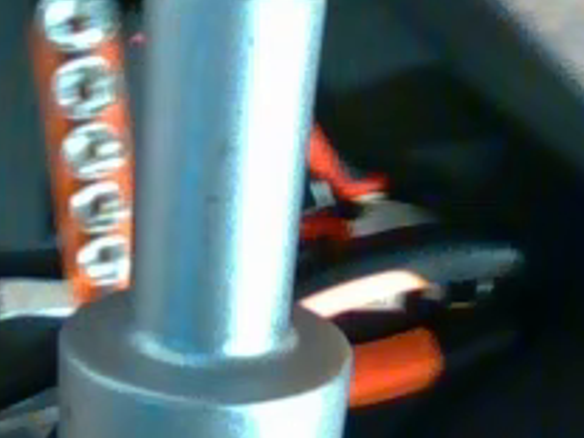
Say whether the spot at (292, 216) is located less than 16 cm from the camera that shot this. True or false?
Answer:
True
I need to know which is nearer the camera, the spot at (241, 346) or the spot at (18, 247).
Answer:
spot at (241, 346)
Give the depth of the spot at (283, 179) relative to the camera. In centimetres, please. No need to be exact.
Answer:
7
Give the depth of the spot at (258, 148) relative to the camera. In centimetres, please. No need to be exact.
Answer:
6
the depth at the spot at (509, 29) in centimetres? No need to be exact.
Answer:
18
